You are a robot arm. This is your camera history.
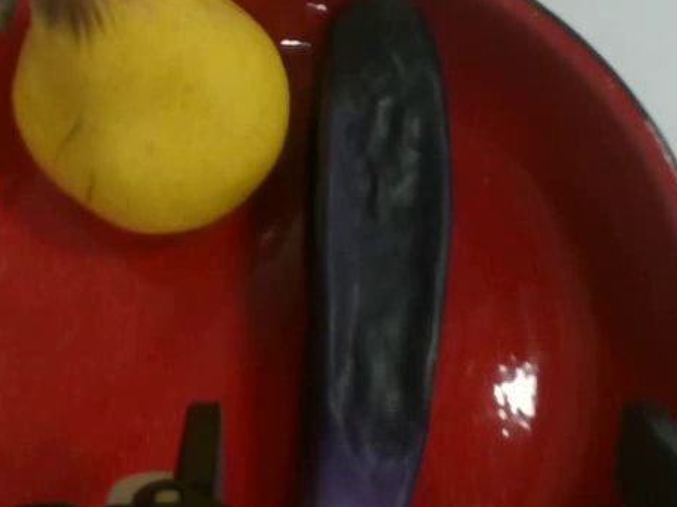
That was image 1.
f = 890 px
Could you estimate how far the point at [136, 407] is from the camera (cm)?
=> 25.6 cm, roughly.
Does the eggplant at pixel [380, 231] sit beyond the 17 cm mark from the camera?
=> yes
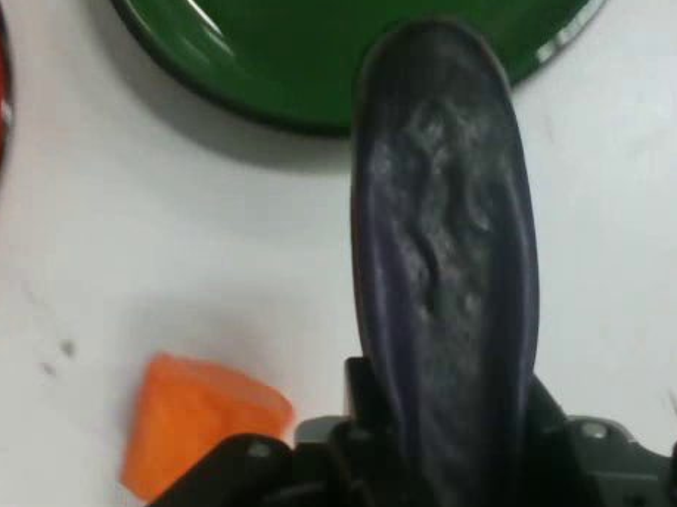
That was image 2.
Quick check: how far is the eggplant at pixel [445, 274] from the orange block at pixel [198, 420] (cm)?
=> I'd say 17.1 cm.
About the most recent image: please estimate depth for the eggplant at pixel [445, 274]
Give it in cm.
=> I'd say 15.5 cm.
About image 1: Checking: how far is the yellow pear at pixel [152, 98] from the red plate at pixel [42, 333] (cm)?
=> Just about 8.3 cm.
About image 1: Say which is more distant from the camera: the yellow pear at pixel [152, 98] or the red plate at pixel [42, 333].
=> That's the red plate.
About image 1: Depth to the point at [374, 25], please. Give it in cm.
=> Around 25.0 cm.
